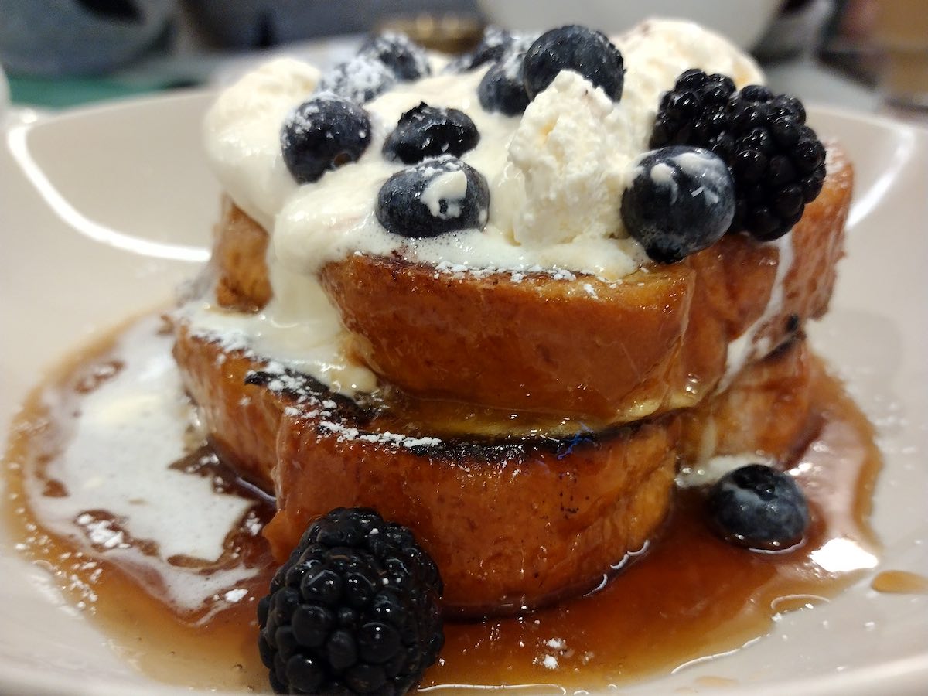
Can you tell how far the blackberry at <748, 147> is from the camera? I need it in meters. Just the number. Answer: 0.166
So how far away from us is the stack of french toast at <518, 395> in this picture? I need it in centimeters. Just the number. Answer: 17.0
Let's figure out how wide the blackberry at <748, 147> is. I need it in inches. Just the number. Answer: 0.8
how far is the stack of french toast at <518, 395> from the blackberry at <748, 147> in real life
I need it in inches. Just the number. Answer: 1.9
